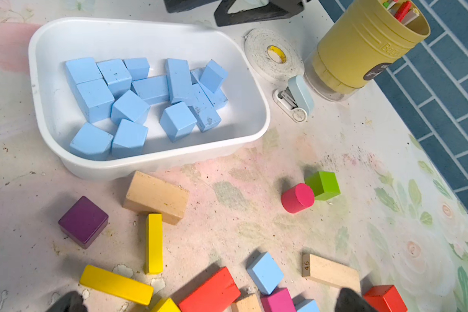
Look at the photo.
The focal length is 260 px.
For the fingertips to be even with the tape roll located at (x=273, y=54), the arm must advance 43.1 centimetres.
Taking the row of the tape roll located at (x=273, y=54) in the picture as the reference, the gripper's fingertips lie below it.
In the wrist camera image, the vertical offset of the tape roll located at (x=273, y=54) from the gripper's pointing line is 1.5 centimetres up.
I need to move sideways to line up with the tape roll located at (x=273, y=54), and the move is 11.9 centimetres to the right.
